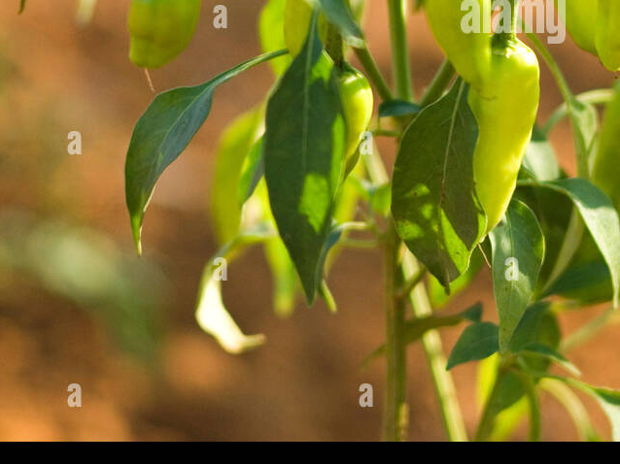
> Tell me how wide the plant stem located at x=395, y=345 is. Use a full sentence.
The plant stem located at x=395, y=345 is approximately 6 mm in width.
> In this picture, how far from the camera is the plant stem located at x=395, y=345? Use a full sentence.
From where the picture was taken, the plant stem located at x=395, y=345 is about 582 mm away.
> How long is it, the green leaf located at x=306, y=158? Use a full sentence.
Tip to tip, the green leaf located at x=306, y=158 measures about 71 mm.
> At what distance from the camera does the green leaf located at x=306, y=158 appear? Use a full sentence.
In camera coordinates, the green leaf located at x=306, y=158 has a depth of 451 mm.
